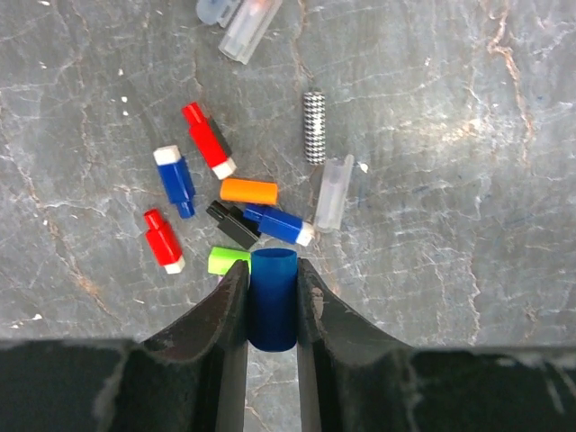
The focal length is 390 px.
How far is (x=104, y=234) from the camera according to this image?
0.795 feet

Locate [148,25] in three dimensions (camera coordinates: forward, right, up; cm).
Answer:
(18.6, -6.8, 9.2)

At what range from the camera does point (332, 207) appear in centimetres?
21.5

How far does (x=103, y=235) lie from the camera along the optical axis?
0.243m

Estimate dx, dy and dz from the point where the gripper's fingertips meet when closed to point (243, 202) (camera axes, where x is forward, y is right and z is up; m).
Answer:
(0.074, -0.020, 0.027)

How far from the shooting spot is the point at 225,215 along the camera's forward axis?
220 mm

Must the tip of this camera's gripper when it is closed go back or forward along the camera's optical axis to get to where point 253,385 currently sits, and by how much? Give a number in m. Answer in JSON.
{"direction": "back", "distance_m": 0.099}

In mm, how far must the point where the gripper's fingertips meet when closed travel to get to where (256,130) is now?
86

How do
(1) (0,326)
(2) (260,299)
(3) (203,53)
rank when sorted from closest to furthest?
(2) (260,299), (3) (203,53), (1) (0,326)

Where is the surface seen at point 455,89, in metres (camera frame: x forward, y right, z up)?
(0.188, 0.080, 0.061)

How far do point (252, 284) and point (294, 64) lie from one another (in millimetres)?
122

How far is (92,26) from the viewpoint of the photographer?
0.618ft

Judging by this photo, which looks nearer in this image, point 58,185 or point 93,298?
point 58,185

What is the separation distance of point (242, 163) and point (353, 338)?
152 millimetres

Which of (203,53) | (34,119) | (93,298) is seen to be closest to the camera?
(203,53)

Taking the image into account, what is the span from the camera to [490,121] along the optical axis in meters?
0.194

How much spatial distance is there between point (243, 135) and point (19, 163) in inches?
5.41

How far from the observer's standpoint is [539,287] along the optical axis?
0.765 ft

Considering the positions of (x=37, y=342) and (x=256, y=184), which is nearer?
(x=37, y=342)

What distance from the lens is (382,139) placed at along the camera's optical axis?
0.202 metres

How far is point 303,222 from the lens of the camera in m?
0.224

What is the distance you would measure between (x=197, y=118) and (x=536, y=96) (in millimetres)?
165

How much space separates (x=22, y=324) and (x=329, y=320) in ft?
0.963

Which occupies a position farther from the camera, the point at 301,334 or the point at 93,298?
the point at 93,298

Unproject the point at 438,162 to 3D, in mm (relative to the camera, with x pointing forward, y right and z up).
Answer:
(205, 79, 28)

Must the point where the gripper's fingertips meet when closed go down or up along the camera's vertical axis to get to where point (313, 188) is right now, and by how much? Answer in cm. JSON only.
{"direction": "up", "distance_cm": 3.4}
